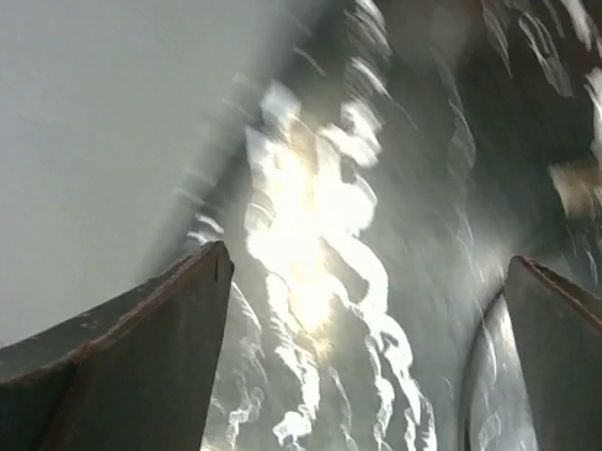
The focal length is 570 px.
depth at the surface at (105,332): 9.5 centimetres
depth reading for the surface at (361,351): 28.6 centimetres
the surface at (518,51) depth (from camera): 21.9 centimetres
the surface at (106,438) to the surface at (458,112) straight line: 19.2 centimetres
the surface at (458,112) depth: 23.5 centimetres
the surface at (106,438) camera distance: 8.8 centimetres
